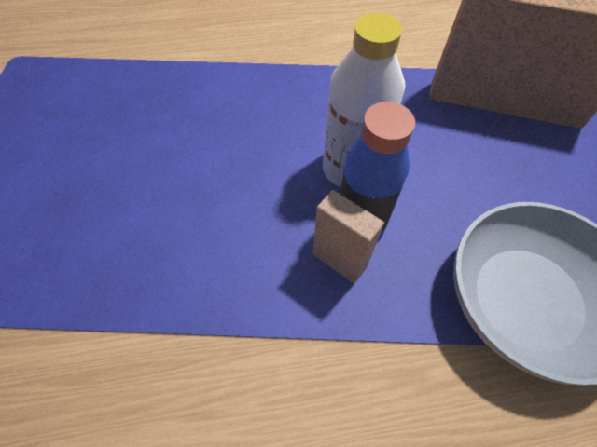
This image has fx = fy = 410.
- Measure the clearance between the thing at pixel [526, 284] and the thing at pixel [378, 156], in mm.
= 55
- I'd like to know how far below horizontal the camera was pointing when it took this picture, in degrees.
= 61
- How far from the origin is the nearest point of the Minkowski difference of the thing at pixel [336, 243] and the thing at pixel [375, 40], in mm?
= 56
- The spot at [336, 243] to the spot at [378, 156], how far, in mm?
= 74
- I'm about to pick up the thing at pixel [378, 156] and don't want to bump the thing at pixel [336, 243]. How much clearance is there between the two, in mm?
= 8
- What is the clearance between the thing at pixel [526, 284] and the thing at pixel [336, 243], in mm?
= 60
